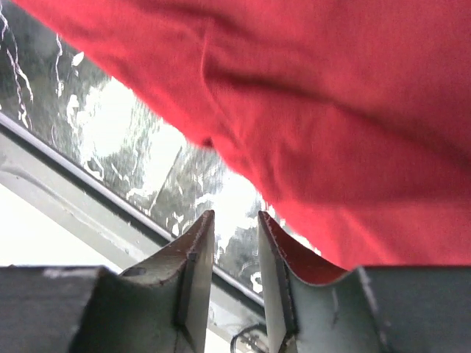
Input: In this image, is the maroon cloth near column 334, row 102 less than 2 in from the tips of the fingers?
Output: No
